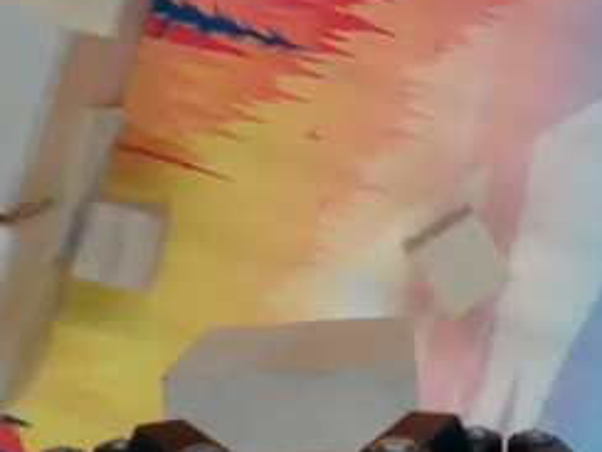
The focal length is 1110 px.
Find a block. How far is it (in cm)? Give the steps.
Position in the image: (457, 255)
Edge pixels: (435, 222), (483, 300)
Size in the image = √((483 - 435)² + (300 - 222)²) = 92 px
Physical size ≈ 3.4 cm
Distance = focal length × physical size / size in the image = 1110 × 3.4 / 92 = 41.0 cm
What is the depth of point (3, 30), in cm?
32.9
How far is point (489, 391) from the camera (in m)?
0.454
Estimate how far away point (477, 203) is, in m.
0.449
